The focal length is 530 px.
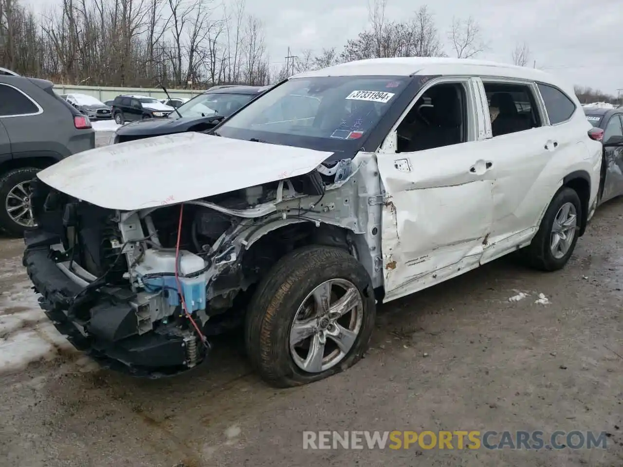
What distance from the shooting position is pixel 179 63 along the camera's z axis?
45906mm

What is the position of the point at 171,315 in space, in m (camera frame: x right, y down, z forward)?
(-0.72, 0.42, 2.72)

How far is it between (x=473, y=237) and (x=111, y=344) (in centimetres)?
265

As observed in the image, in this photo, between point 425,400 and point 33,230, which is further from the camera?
point 33,230

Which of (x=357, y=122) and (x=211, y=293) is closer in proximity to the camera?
(x=211, y=293)

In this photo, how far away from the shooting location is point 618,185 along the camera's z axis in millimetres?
8070

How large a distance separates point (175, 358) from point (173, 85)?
4595 centimetres

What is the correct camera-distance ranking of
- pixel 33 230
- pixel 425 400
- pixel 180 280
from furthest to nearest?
pixel 33 230, pixel 425 400, pixel 180 280

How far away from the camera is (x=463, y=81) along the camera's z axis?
13.2ft

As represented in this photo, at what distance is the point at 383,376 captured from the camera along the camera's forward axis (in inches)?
132

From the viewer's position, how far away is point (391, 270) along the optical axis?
3447mm

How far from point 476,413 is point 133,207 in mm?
2170

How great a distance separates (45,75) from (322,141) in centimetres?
4602

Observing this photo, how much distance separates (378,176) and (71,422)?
2.23 m

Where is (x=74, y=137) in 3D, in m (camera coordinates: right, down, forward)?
(-2.85, -1.16, 6.38)

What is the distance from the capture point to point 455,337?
396cm

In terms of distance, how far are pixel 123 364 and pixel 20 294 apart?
2345 mm

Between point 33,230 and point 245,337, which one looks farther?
point 33,230

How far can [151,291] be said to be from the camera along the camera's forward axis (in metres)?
2.65

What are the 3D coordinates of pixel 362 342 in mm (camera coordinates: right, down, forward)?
(331, 702, 3422)

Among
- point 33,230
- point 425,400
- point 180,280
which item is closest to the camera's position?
point 180,280

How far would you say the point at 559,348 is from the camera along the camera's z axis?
150 inches

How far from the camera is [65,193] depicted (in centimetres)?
305
